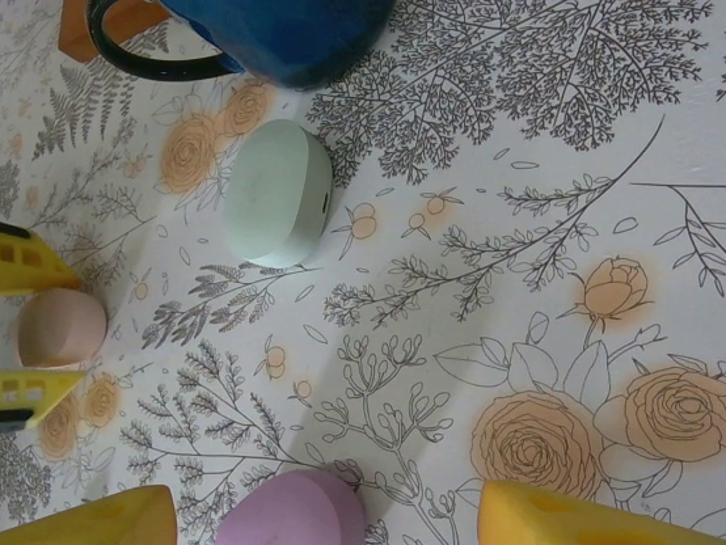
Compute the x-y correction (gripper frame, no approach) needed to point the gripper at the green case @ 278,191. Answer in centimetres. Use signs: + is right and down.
[-1.7, -3.0]
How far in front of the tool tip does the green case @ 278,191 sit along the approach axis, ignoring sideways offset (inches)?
5.2
